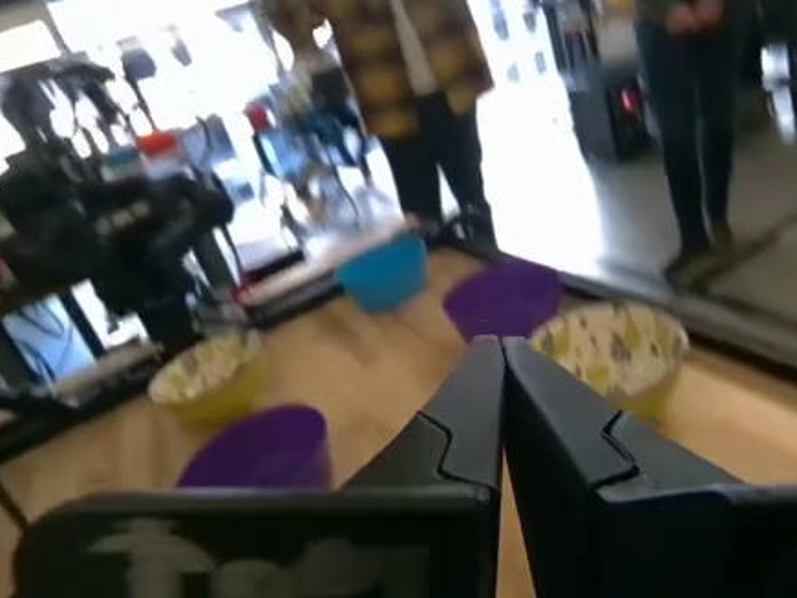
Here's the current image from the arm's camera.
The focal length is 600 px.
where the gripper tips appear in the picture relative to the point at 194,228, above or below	below
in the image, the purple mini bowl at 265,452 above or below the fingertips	below
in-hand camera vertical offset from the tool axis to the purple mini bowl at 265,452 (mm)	265 down
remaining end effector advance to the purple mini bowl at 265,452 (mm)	319
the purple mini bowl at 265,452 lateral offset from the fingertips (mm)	171 left
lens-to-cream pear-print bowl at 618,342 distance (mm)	468
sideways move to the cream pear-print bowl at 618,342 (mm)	117 right
